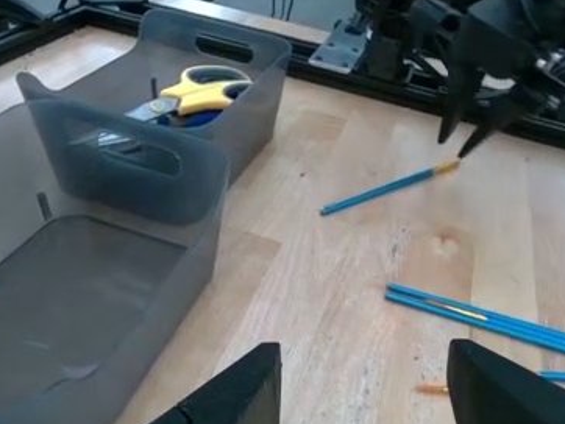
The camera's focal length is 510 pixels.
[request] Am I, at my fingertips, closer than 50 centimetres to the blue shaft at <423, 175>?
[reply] yes
